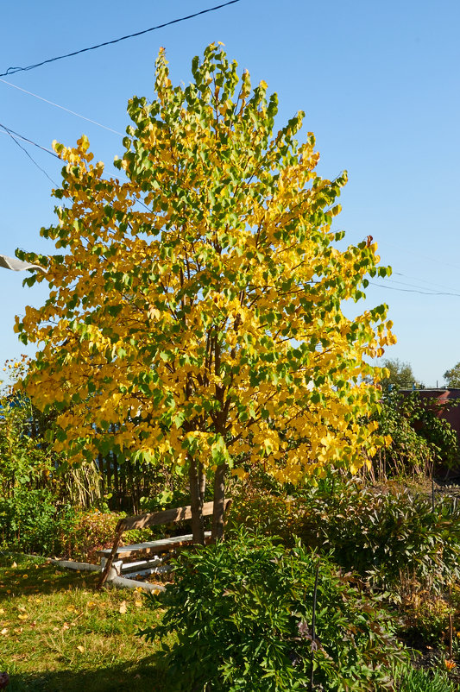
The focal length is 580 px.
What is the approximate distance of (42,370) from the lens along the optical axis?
197 inches

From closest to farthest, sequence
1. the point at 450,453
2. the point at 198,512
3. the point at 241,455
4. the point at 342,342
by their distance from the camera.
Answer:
the point at 342,342 → the point at 198,512 → the point at 241,455 → the point at 450,453

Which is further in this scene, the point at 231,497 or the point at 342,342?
the point at 231,497

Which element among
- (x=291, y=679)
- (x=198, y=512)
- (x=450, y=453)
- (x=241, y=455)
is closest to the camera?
(x=291, y=679)

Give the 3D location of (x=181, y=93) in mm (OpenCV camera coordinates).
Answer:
(-444, -2320, 5301)

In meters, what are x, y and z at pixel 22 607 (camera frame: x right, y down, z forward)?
(-2.04, 2.57, 5.65)

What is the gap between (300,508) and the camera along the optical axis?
224 inches

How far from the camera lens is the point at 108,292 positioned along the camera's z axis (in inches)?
193

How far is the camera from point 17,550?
7.98 metres

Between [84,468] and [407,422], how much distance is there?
8.03 meters

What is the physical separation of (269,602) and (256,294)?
9.18 feet

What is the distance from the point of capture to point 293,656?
9.85 feet

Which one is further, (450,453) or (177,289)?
(450,453)

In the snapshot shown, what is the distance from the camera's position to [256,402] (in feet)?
17.6

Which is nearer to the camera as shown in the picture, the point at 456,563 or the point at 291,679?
the point at 291,679

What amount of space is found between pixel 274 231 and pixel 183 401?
5.63 feet

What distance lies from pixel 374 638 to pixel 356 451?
222cm

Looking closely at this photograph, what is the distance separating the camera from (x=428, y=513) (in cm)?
511

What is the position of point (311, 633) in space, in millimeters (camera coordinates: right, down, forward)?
(424, 1504, 3014)

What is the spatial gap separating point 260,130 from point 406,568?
13.8 ft

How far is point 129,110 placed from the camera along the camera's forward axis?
15.9 ft

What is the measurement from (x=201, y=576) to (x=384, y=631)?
42.5 inches

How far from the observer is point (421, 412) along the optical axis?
14.6 meters
